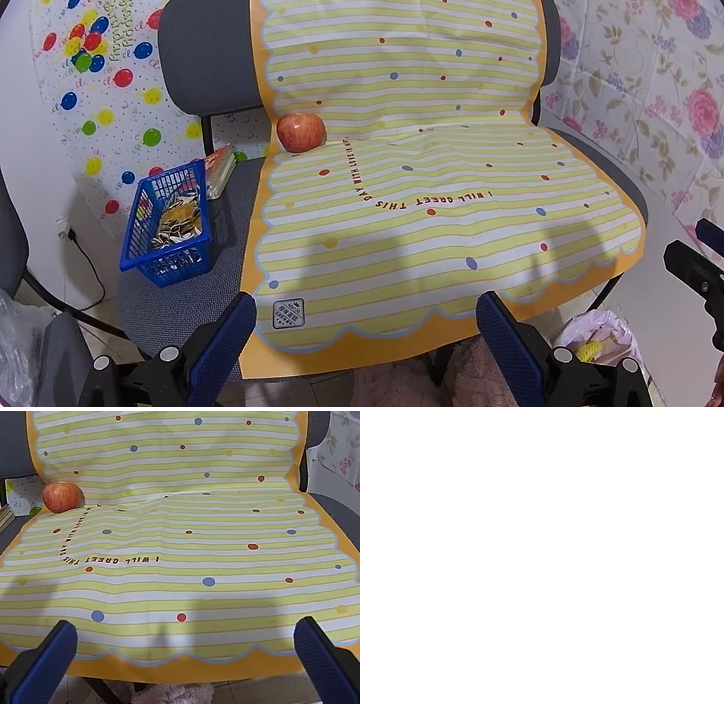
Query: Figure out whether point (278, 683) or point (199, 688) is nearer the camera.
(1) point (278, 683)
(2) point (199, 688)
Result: (2) point (199, 688)
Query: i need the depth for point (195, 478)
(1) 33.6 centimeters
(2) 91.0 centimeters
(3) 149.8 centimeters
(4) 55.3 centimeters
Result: (4) 55.3 centimeters
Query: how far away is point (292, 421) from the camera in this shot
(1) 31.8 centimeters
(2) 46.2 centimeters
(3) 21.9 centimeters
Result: (2) 46.2 centimeters
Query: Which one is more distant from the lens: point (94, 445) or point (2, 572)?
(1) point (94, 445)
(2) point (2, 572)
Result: (1) point (94, 445)
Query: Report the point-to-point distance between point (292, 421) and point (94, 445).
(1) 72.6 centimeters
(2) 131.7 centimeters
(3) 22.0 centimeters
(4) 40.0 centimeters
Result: (4) 40.0 centimeters
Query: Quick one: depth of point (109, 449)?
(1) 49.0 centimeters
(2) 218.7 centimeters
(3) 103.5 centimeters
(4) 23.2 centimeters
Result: (1) 49.0 centimeters
